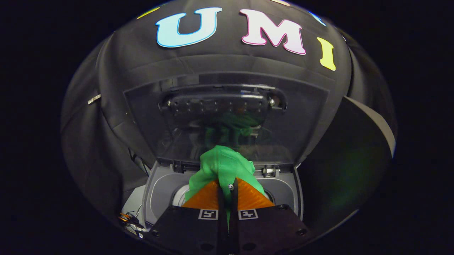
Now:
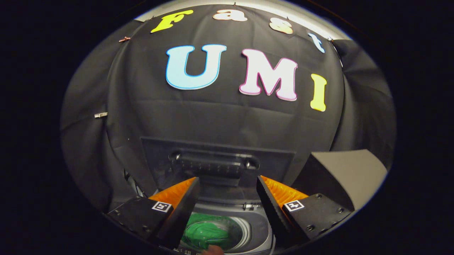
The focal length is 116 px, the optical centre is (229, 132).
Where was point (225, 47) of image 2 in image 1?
[220, 8]
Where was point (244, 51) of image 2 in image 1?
[242, 10]
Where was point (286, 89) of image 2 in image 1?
[293, 43]
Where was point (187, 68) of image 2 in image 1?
[180, 29]
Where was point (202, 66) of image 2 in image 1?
[197, 25]
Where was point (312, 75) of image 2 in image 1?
[318, 38]
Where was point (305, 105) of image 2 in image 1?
[315, 62]
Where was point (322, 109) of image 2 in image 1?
[333, 68]
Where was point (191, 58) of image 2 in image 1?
[184, 21]
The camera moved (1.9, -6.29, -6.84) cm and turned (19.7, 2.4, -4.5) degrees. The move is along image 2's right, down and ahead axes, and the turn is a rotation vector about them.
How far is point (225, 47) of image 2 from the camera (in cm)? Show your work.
In image 1: (220, 8)
Lens distortion: too large to triangulate
Depth by eye ≈ 46.6 cm
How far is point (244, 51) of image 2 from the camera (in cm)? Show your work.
In image 1: (242, 10)
Lens distortion: too large to triangulate
Depth by eye ≈ 48.5 cm
